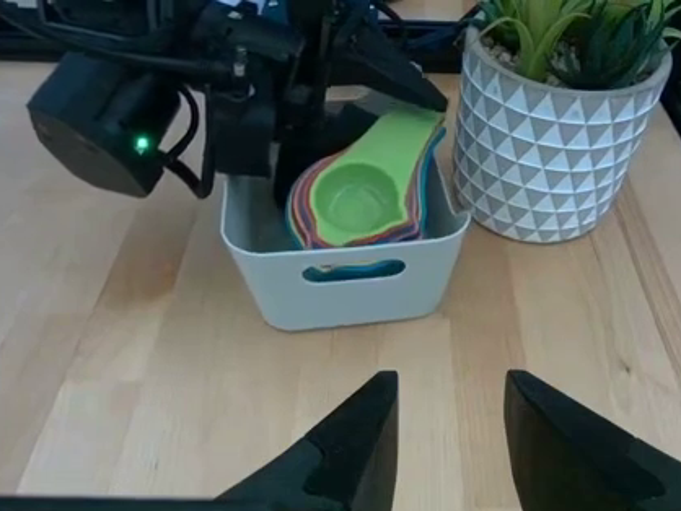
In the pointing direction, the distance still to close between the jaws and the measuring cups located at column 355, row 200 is 22cm.
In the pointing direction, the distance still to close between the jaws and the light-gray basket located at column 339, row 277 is 20cm.
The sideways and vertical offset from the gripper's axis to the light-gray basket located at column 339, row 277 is 5cm left and 4cm down.
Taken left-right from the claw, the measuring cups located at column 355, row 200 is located 4cm left.
